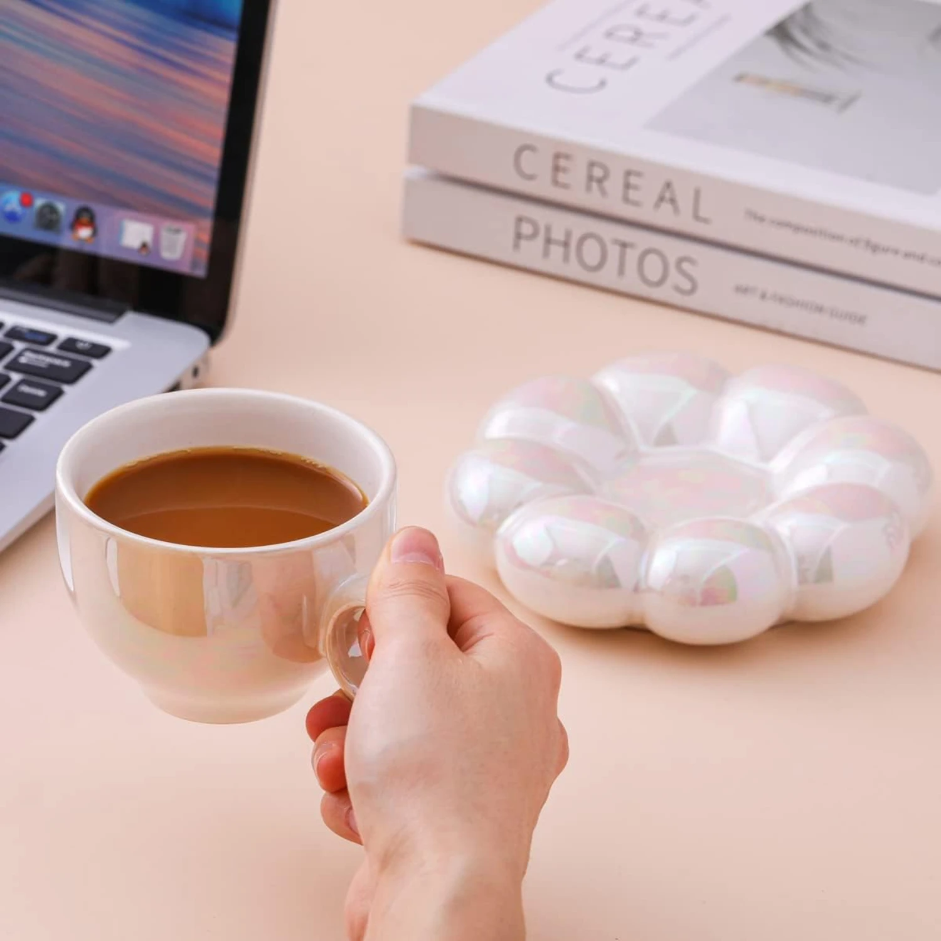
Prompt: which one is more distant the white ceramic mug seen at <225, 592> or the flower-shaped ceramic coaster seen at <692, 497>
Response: flower-shaped ceramic coaster

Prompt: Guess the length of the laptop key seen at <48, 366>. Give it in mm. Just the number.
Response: 28

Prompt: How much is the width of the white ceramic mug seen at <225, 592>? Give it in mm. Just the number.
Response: 86

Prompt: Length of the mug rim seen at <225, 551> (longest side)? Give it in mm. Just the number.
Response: 86

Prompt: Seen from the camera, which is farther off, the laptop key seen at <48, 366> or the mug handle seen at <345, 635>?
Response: laptop key

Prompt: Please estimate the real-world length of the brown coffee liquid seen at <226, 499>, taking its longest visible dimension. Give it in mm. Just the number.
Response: 75

